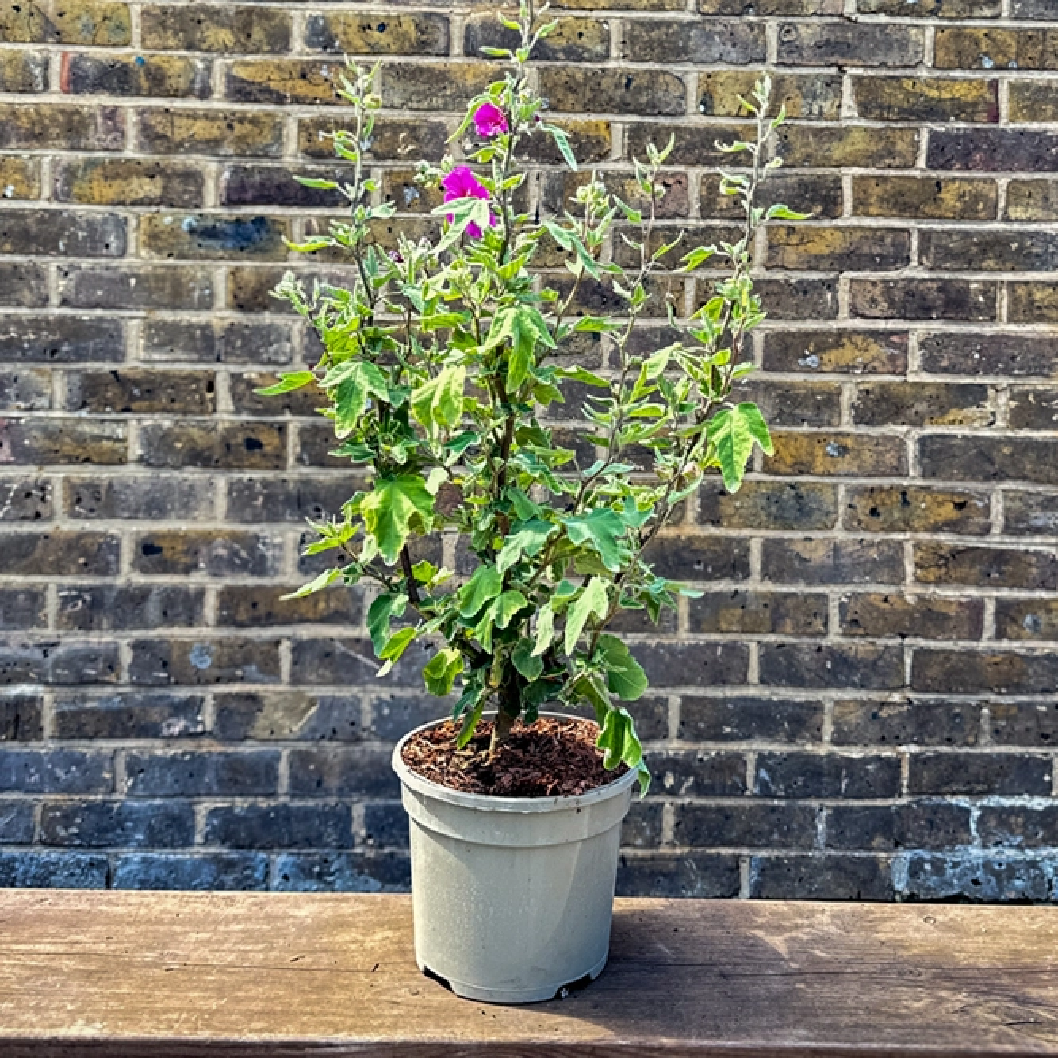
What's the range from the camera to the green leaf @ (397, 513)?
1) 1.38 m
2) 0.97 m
1) 1.38 m
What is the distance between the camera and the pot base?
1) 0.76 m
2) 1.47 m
2) 1.47 m
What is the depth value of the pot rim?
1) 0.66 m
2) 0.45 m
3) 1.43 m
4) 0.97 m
3) 1.43 m
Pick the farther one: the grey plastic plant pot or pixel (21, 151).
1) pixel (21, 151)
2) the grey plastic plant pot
1) pixel (21, 151)
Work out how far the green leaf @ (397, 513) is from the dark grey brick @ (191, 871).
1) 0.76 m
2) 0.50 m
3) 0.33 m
1) 0.76 m
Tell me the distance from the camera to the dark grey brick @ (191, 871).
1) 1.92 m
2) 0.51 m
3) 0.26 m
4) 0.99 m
1) 1.92 m
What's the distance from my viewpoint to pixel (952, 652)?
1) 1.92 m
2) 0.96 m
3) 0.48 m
1) 1.92 m
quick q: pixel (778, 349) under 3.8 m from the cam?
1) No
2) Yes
2) Yes
